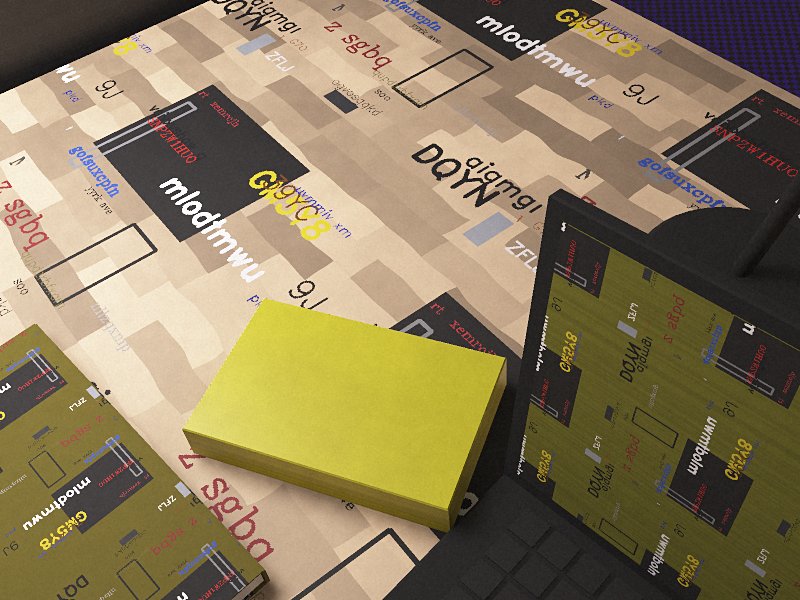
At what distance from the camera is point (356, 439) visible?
49.9cm

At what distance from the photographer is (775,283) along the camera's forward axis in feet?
1.829

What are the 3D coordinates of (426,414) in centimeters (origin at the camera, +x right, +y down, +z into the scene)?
(1.5, 6.5, 50.6)

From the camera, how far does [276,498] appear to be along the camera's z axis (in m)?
0.510

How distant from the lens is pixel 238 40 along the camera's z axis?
825mm

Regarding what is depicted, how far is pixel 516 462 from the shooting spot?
480 millimetres

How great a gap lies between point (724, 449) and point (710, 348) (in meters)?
0.049

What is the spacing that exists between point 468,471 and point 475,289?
0.148 meters

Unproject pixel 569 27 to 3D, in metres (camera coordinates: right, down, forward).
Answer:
(0.150, -0.241, 0.792)

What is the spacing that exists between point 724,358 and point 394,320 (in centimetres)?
27.8

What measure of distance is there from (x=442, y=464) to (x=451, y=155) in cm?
29.0

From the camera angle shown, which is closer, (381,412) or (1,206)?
(381,412)

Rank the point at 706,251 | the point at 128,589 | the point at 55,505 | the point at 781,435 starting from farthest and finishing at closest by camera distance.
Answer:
the point at 706,251 → the point at 55,505 → the point at 128,589 → the point at 781,435

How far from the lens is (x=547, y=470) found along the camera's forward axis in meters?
0.462

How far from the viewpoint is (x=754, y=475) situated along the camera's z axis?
360 mm

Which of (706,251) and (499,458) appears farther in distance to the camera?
(706,251)

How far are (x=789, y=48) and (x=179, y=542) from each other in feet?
7.126

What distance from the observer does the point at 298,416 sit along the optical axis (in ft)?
1.681

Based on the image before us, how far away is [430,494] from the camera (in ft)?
1.550

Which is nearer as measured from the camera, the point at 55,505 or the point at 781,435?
the point at 781,435

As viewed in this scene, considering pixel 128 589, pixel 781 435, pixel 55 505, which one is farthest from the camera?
pixel 55 505

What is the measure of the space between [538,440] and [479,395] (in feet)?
0.209

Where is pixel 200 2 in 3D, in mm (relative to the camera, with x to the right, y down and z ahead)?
(-199, -297, 895)
